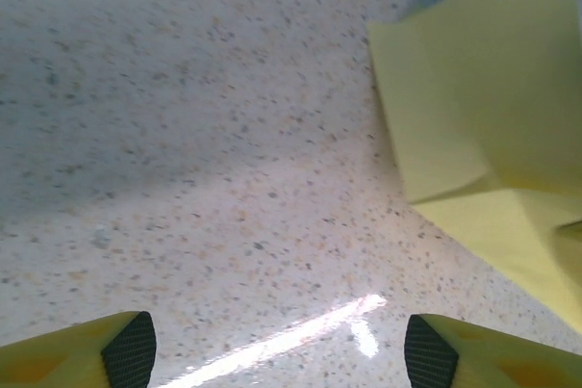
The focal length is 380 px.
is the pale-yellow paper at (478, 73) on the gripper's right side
yes
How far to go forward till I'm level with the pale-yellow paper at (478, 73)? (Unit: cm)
13.2 centimetres
